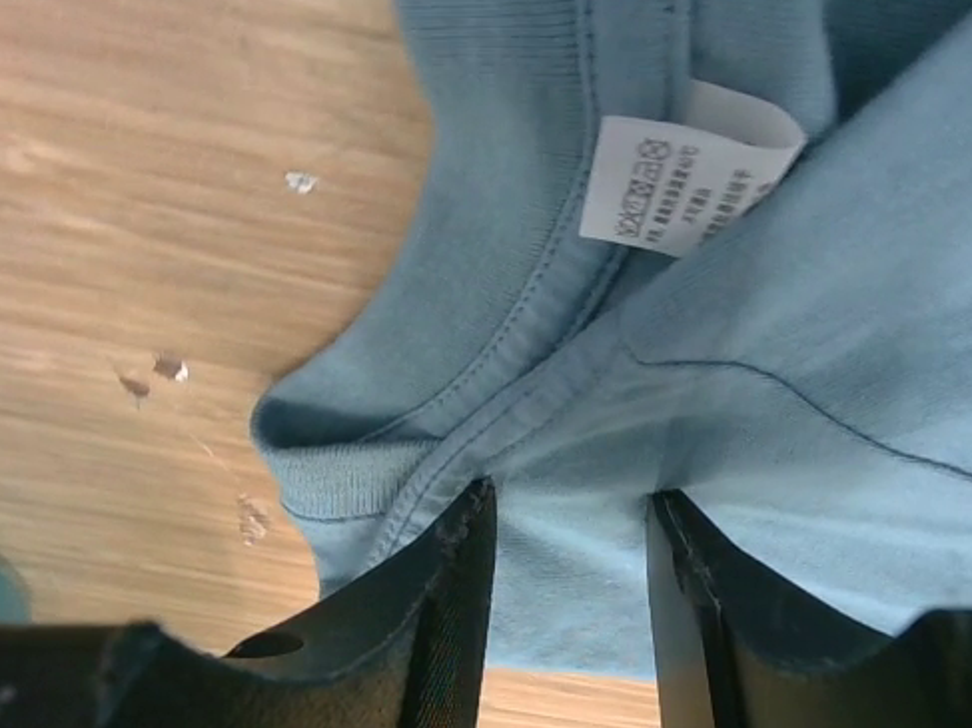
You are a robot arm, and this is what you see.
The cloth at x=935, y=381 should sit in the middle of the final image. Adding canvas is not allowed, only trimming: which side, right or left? Left.
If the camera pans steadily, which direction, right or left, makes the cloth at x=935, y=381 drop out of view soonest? Left.
